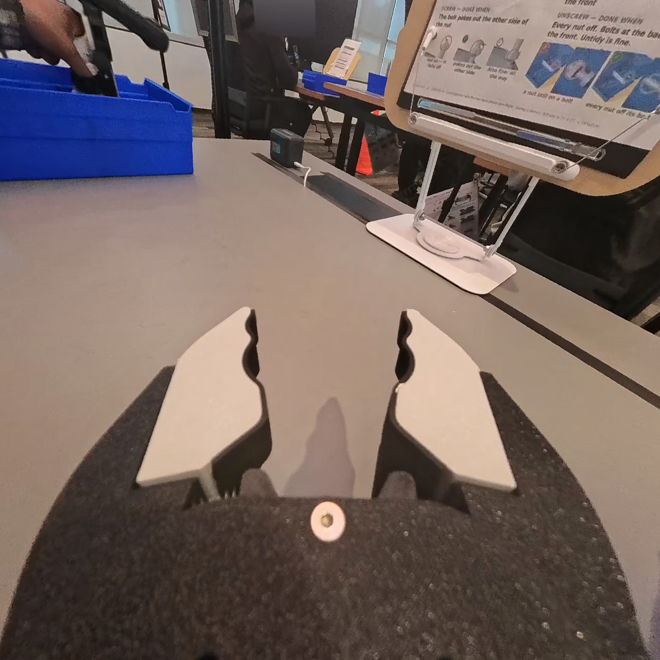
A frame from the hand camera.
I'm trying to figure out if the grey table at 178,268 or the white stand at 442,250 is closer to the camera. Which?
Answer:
the grey table
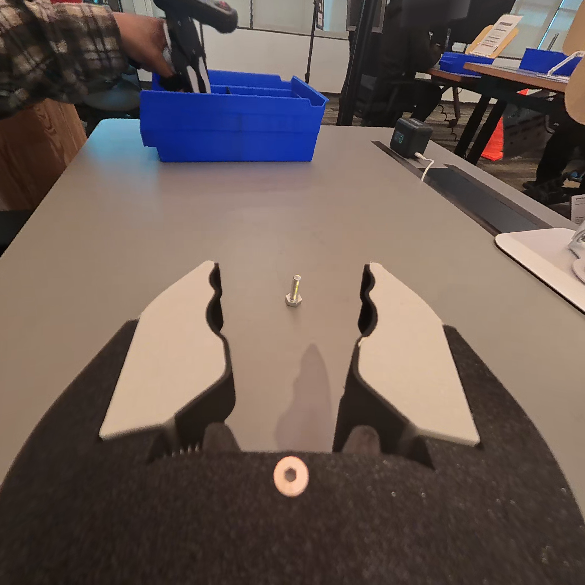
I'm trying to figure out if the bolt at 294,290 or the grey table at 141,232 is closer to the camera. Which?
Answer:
the bolt
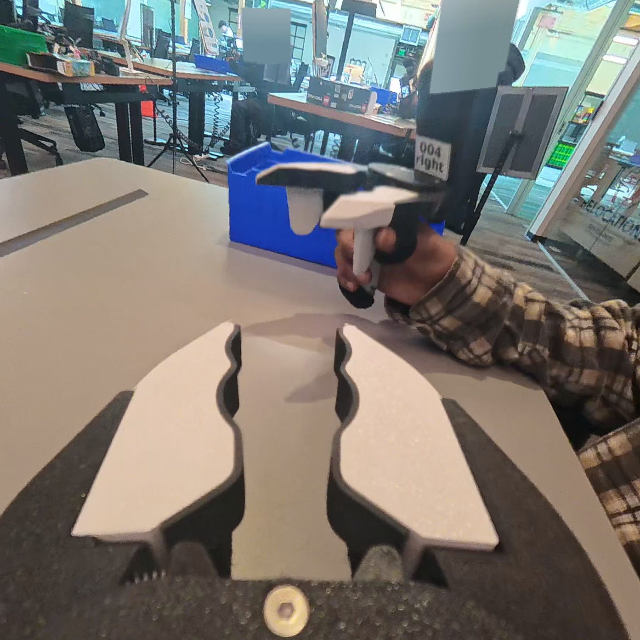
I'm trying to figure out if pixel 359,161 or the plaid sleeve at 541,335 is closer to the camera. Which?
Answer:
the plaid sleeve at 541,335
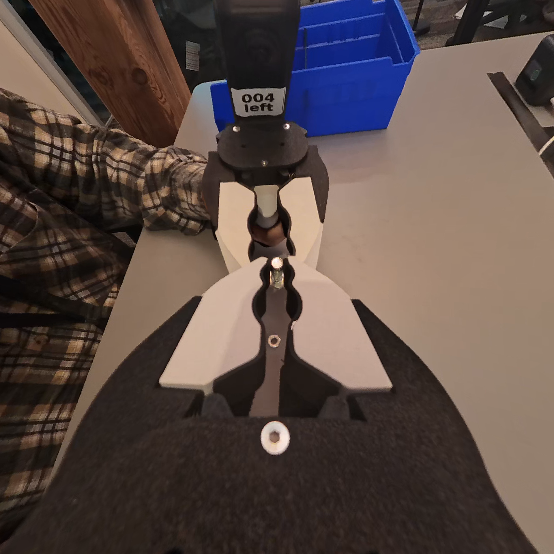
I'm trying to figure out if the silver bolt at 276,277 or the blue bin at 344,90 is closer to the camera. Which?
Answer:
the silver bolt
